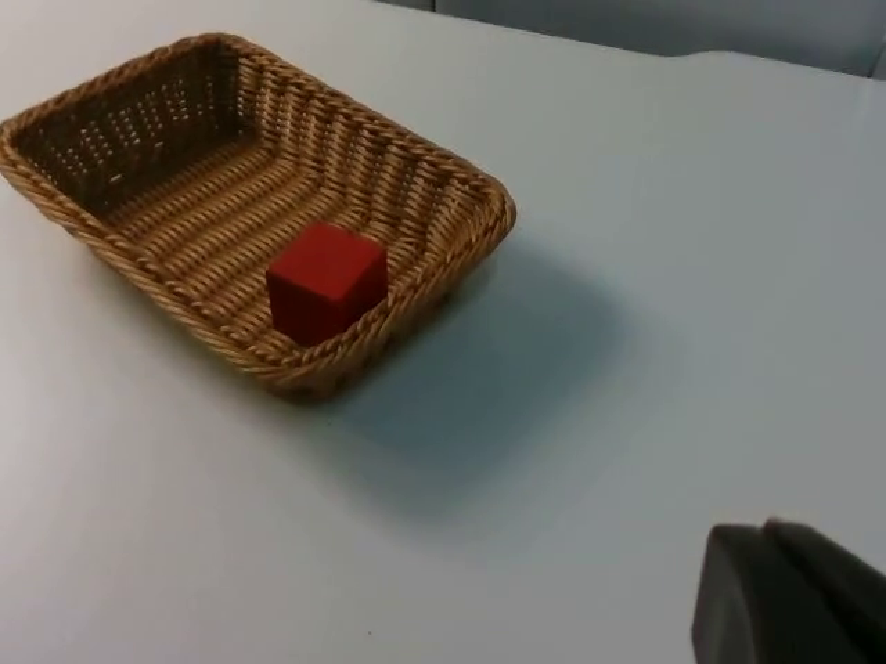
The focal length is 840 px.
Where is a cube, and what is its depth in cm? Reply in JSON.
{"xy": [328, 281], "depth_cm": 45.7}
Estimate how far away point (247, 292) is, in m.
0.525
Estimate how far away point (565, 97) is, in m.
0.690
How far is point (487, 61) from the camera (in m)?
0.723
